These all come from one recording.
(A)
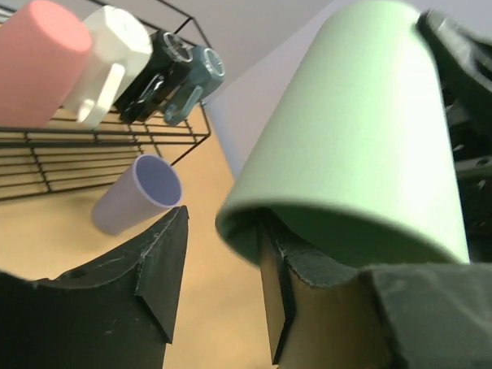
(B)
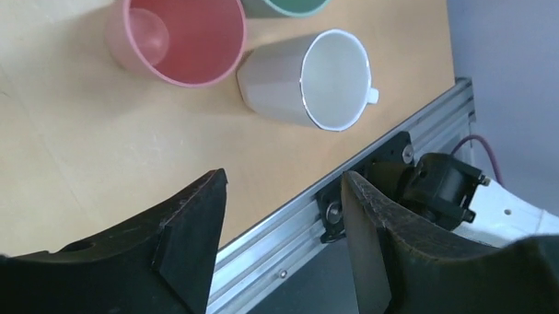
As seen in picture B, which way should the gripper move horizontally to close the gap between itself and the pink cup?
left
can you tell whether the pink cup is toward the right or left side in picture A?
left
